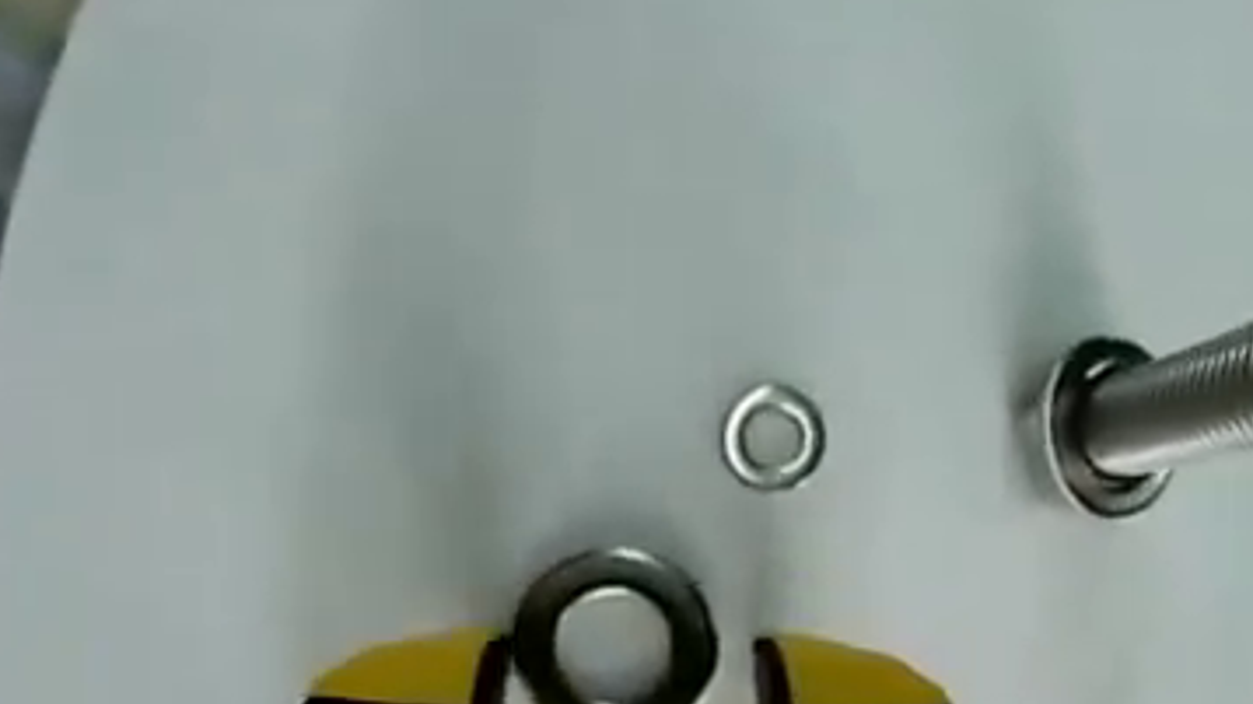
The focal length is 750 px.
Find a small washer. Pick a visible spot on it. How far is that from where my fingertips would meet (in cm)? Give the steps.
Where the fingertips would meet: pixel (617, 661), depth ≈ 12.5 cm
Small washer: pixel (768, 401), depth ≈ 13.0 cm
Forward = object depth − fingertip depth = 13.0 − 12.5 = 0.5 cm
Right of the fingertips ≈ 2.7 cm
Down from the fingertips ≈ -4.8 cm
Straight-line distance = √(forward² + right² + down²) = √(0.5² + 2.7² + (-4.8)²) = 5.5 cm
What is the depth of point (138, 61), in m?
0.158
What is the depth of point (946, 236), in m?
0.137
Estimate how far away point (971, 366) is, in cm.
13.0
